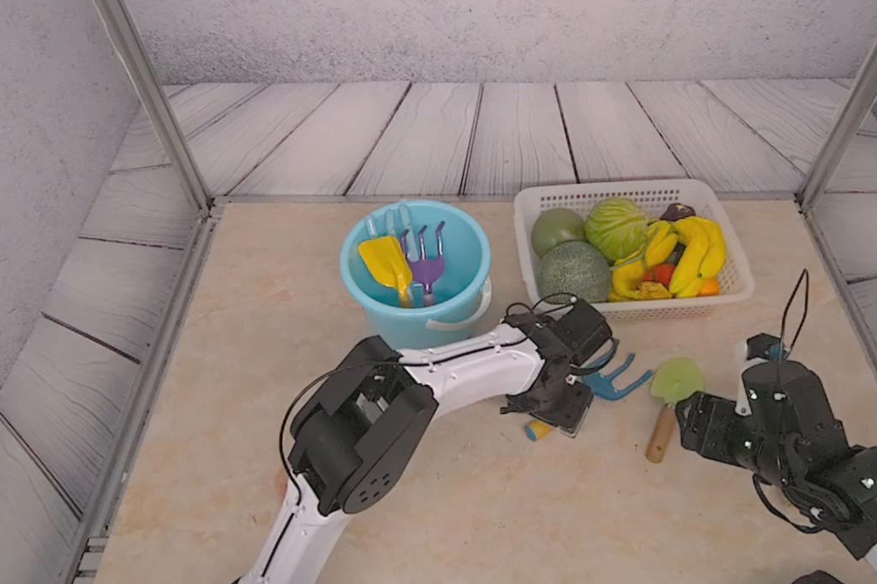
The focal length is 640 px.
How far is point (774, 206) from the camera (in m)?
1.236
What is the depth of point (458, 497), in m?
0.869
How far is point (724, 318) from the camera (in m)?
1.048
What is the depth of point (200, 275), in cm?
114.7
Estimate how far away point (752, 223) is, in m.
1.211
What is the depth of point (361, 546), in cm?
82.9
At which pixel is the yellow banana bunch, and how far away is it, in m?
(703, 256), 0.988 m
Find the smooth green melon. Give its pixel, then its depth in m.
(556, 224), 1.092 m
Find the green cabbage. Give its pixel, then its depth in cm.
(617, 226), 100.7 cm
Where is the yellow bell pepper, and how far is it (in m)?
(628, 275), 1.047 m
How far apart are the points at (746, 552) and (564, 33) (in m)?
0.781
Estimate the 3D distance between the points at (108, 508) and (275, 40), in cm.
72.9
